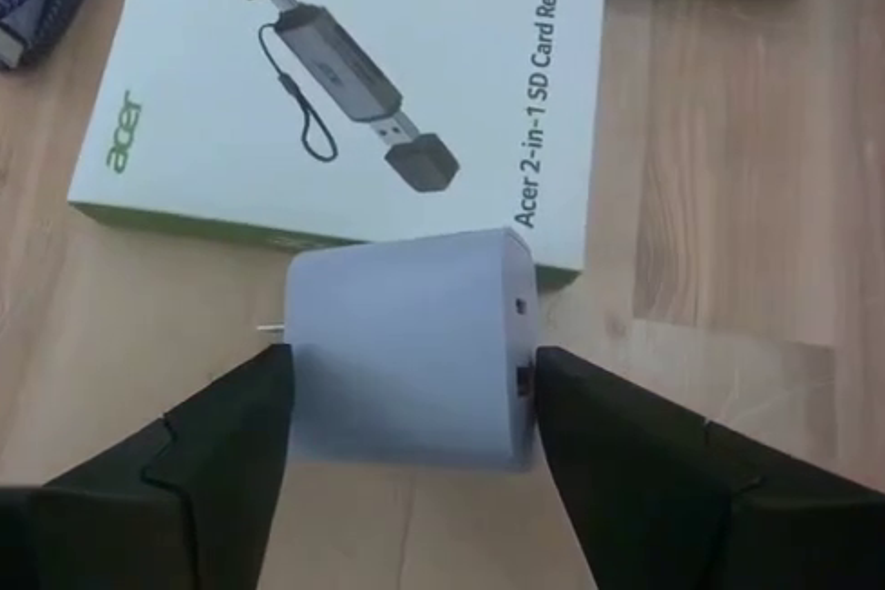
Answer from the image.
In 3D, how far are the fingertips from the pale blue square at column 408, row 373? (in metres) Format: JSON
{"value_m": 0.010}
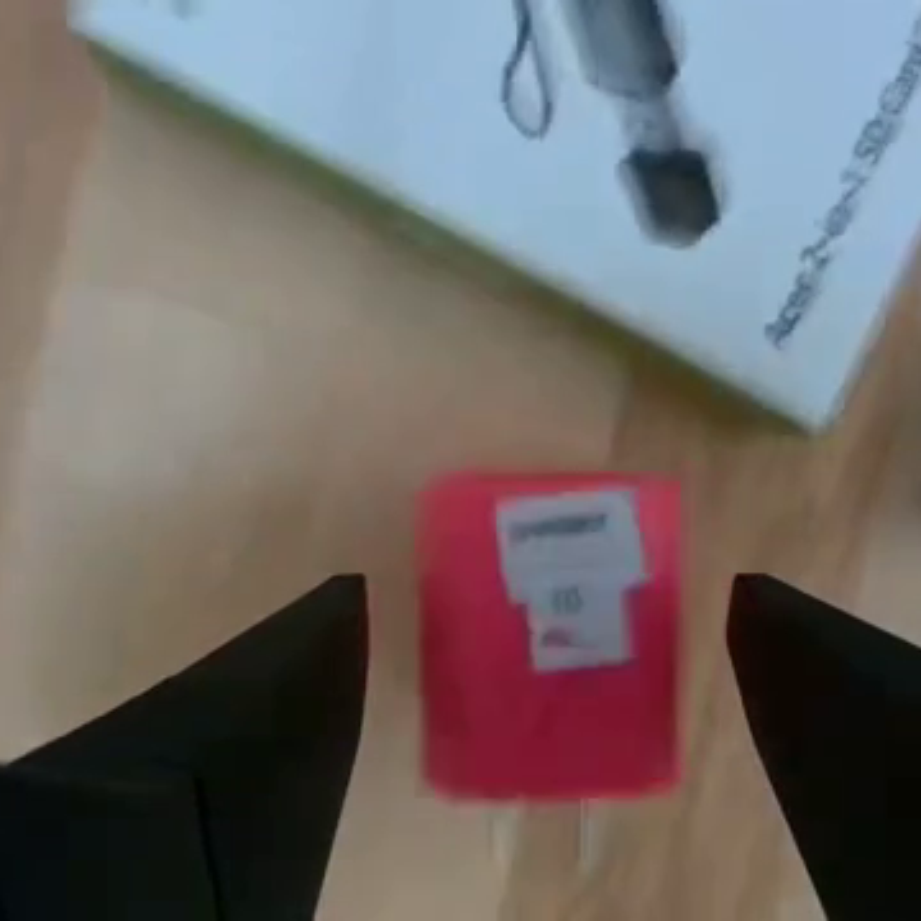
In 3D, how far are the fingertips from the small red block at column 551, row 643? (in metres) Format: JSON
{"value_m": 0.012}
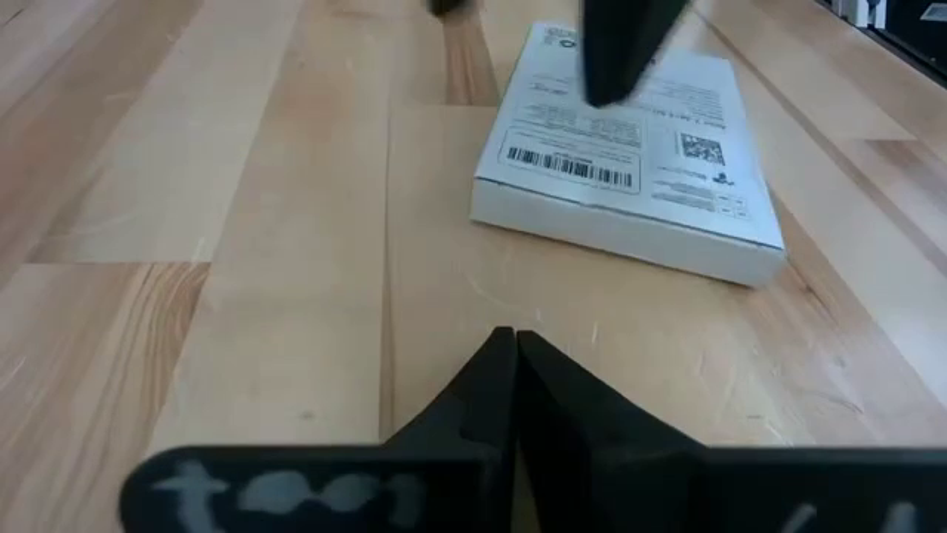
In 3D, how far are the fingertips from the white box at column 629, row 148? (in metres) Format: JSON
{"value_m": 0.073}
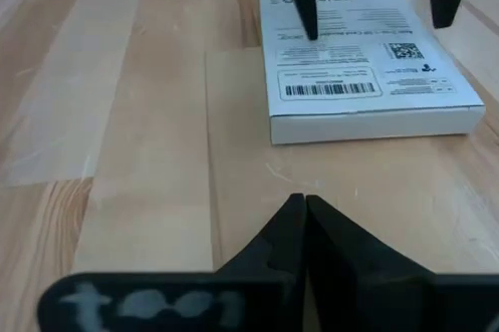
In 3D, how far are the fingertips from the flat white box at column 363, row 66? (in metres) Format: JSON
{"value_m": 0.072}
